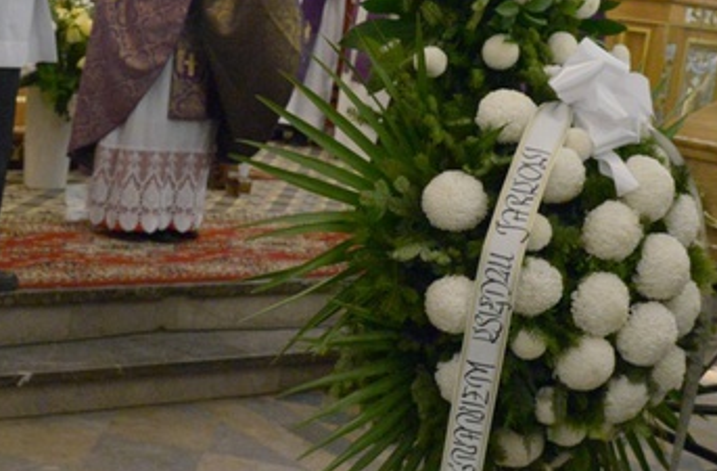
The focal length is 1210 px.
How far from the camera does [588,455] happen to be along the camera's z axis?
6.82 ft

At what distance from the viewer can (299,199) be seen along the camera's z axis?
5.60m

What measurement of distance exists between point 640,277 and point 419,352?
14.8 inches

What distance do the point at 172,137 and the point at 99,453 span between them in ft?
4.62

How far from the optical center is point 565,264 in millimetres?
1974

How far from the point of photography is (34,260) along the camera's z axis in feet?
12.5

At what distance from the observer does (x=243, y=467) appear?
3.16 metres

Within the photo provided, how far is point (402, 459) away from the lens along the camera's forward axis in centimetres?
209

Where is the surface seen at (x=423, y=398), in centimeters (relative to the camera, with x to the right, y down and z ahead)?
(10, 26, 199)

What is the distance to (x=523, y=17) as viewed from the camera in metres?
2.04

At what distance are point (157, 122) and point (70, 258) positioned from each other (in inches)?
23.3

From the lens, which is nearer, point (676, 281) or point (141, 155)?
point (676, 281)

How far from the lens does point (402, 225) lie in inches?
78.3

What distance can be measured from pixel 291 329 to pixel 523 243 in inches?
90.9

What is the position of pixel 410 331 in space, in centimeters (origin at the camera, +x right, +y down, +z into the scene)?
(8, 16, 204)

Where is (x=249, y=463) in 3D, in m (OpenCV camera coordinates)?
(-0.29, 0.60, 3.20)

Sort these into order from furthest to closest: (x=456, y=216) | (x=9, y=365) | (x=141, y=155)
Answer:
1. (x=141, y=155)
2. (x=9, y=365)
3. (x=456, y=216)

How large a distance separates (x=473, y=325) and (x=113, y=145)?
255 centimetres

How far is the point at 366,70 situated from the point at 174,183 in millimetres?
2128

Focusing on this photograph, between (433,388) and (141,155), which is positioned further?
(141,155)

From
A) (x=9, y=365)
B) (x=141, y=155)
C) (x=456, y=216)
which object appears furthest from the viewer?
(x=141, y=155)

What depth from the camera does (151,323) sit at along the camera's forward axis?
377cm

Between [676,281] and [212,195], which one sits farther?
[212,195]
